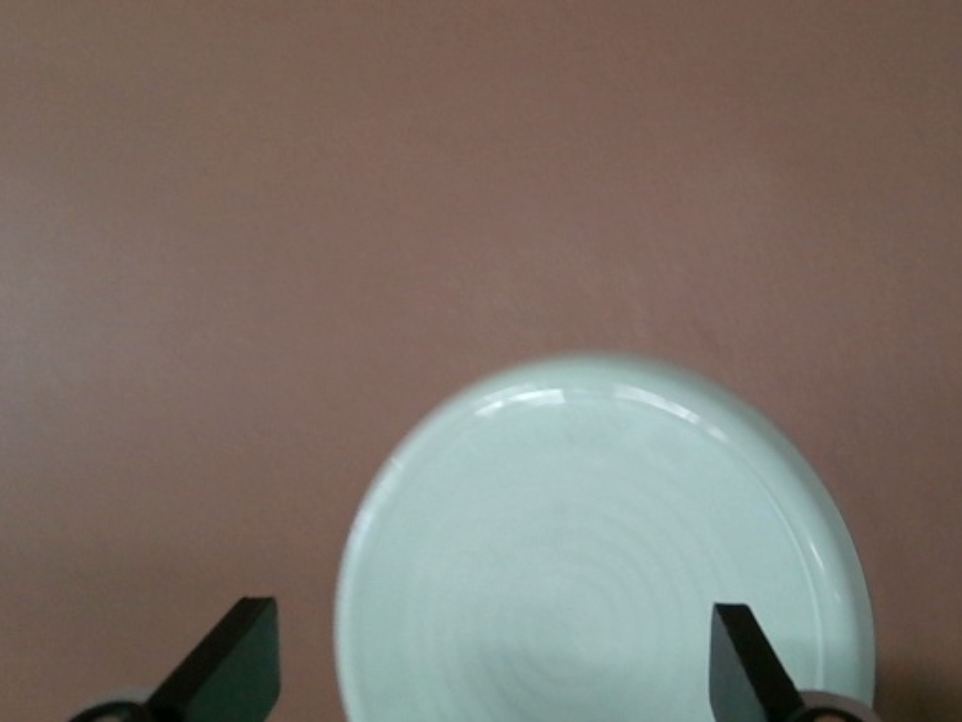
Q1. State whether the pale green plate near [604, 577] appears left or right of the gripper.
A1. Right, as far as I can tell.

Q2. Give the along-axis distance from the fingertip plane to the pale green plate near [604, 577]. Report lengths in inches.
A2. Estimated 2.7 in.

